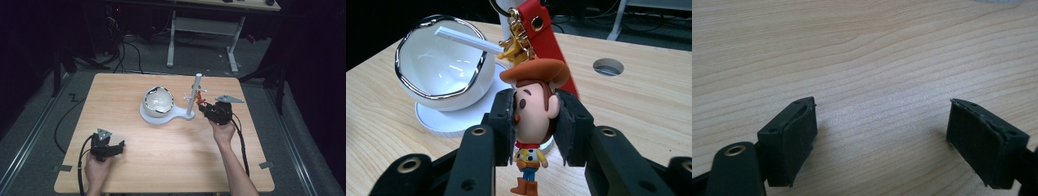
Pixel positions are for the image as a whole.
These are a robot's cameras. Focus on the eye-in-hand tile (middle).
Question: How far from the camera would you say pixel (x=403, y=83) is? Answer in a sentence.
Answer: From the lens, pixel (x=403, y=83) is about 221 mm away.

Question: What's the camera depth reading for the keychain seen at (x=531, y=122)? Answer in a sentence.
Answer: The distance between the lens and the keychain seen at (x=531, y=122) is 85 mm.

Question: how far away is the thin white peg seen at (x=468, y=38) from the camera in this shot
Answer in a sentence.
Answer: The thin white peg seen at (x=468, y=38) sits 124 mm from the camera.

